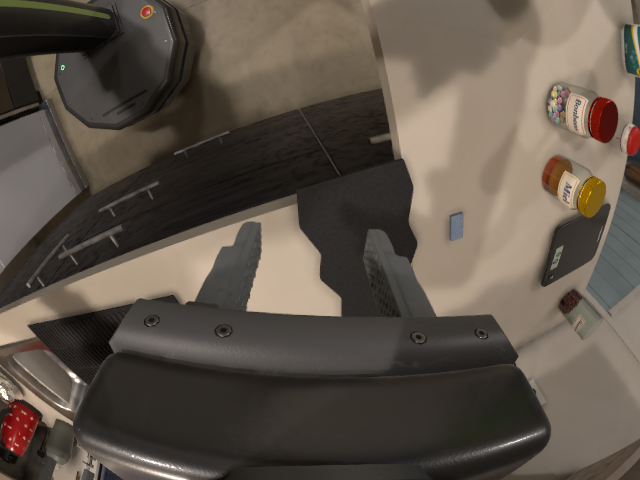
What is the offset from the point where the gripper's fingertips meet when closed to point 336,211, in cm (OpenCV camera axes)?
(2.4, -3.5, 18.8)

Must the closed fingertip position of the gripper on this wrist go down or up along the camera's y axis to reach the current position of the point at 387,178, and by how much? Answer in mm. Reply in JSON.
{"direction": "up", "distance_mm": 74}

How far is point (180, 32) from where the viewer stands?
70.0 cm

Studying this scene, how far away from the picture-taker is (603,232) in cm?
49.4

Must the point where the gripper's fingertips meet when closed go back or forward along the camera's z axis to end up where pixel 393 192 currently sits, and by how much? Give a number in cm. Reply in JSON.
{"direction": "forward", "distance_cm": 18.4}

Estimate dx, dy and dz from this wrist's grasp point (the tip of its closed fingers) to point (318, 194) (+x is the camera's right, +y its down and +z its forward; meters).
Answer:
(0.002, -0.053, 0.172)

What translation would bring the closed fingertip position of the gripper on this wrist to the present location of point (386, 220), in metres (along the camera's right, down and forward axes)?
(0.089, -0.026, 0.205)

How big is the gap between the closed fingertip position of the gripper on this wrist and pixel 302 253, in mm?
225

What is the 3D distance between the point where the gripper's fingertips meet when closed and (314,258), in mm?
232

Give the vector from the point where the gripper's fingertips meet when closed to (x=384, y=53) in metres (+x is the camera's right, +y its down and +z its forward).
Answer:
(0.072, -0.199, 0.097)

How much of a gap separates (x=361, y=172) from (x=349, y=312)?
232 mm

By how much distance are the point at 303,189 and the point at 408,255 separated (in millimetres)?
185

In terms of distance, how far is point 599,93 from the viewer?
29.6 centimetres

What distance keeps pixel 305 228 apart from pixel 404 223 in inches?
5.18

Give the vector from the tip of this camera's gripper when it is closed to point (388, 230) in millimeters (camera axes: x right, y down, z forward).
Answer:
(94, -13, 215)

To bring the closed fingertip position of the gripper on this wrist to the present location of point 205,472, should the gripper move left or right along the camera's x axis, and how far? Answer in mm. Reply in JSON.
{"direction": "left", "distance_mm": 16}

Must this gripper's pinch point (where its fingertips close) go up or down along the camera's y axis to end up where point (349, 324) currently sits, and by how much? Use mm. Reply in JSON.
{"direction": "down", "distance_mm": 22}

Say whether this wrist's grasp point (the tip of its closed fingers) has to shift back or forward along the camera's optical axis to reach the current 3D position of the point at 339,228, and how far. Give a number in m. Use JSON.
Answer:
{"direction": "forward", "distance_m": 0.202}

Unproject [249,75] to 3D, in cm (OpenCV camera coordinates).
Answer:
(-27.6, -64.5, 99.5)

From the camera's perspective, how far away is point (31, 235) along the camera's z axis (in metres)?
0.689
